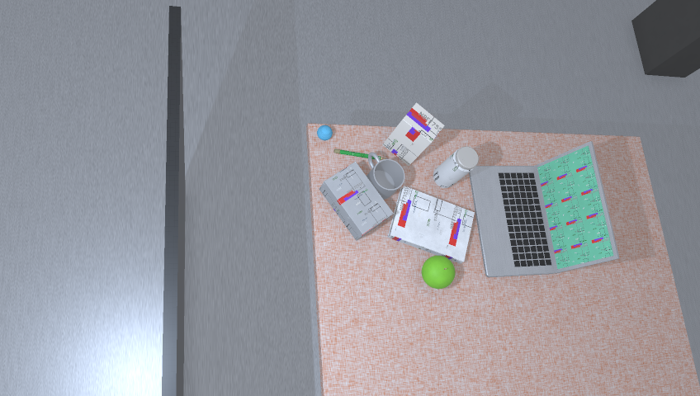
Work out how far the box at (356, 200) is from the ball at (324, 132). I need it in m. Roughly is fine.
0.2 m
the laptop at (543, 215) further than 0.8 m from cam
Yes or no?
yes
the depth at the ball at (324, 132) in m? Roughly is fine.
1.5 m
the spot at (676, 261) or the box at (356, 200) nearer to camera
the box at (356, 200)
